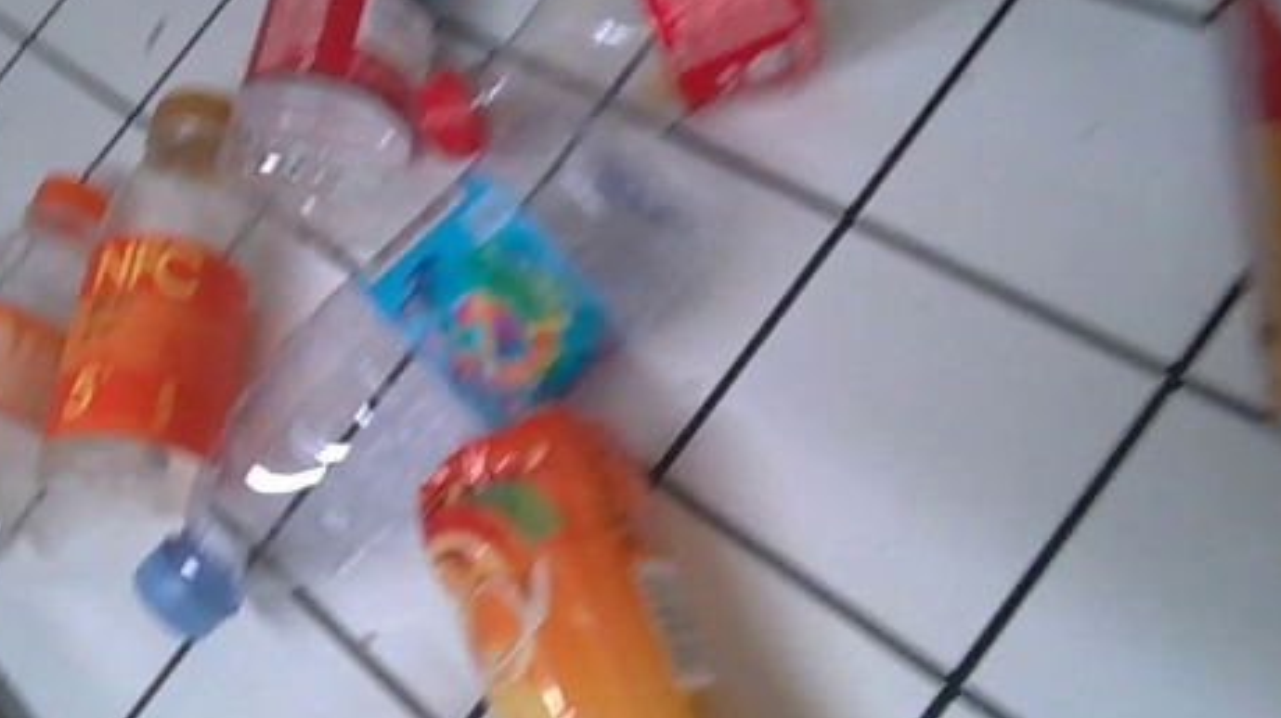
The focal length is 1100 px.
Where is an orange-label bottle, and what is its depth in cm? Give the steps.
Location: (154, 343)
Edges: (70, 332), (244, 353)
Apparent size = sqrt((244 - 70)^2 + (353 - 332)^2) = 175 px
Physical size: about 5.7 cm
Depth = focal length * physical size / apparent size = 1100 * 5.7 / 175 = 35.8 cm
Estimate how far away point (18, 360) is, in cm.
39.9
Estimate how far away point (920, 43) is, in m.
0.35
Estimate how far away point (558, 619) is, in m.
0.26
